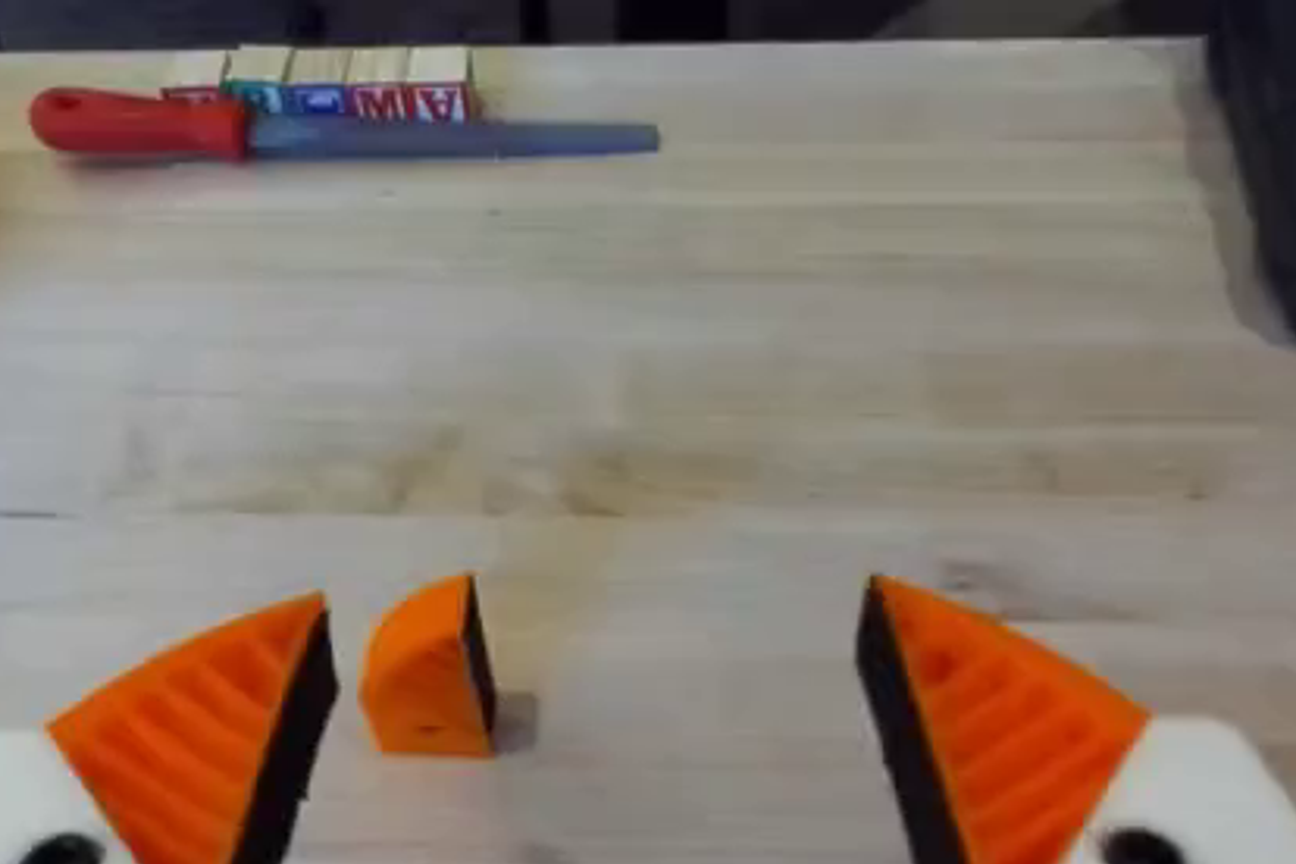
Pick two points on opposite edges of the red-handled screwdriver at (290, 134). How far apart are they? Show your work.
True size ≈ 28.3 cm
Endpoints: (29, 118), (607, 155)
Size in the image = √((607 - 29)² + (155 - 118)²) = 579 px
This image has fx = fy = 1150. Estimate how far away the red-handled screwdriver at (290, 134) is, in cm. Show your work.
Distance = focal length × true size / size in the image = 1150 × 28.3 / 579 = 56.2 cm
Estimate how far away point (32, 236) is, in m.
0.550
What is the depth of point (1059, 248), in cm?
52.3
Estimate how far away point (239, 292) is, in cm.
52.4
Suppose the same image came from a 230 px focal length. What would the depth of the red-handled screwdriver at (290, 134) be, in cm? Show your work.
Distance = focal length × true size / size in the image = 230 × 28.3 / 579 = 11.2 cm
